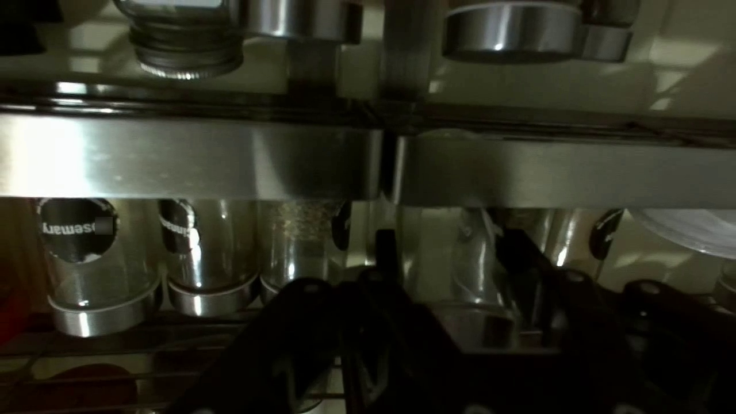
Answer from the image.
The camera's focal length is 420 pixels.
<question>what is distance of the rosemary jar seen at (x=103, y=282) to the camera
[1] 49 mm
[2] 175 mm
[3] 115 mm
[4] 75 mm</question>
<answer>2</answer>
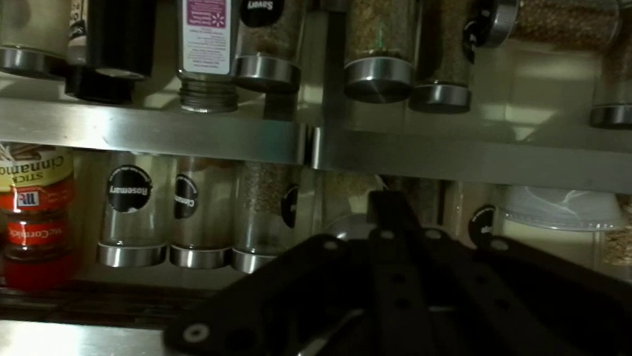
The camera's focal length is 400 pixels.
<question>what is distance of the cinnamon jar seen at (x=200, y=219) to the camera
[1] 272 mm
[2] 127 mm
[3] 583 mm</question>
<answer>1</answer>
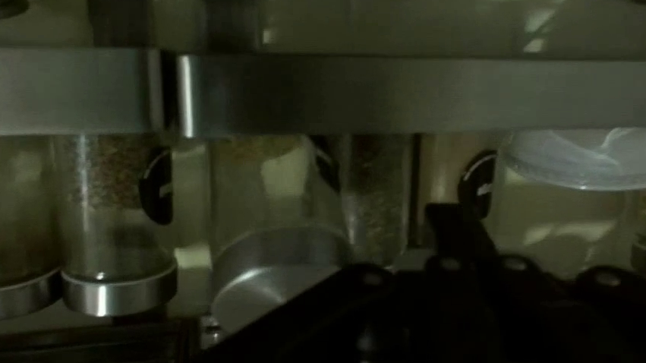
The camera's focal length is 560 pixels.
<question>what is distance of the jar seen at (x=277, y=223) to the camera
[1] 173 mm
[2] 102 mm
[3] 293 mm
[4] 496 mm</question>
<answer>1</answer>
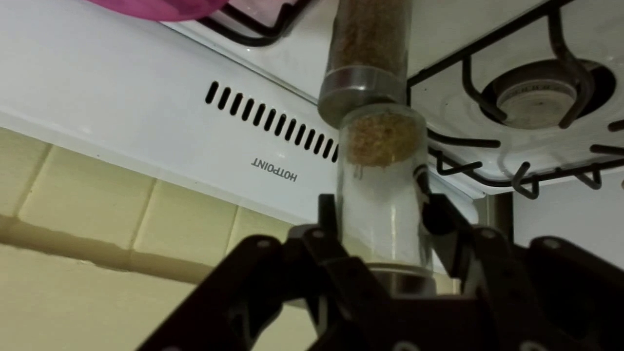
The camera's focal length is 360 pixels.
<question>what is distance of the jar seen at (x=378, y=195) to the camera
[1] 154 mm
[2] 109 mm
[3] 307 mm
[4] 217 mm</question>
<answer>1</answer>
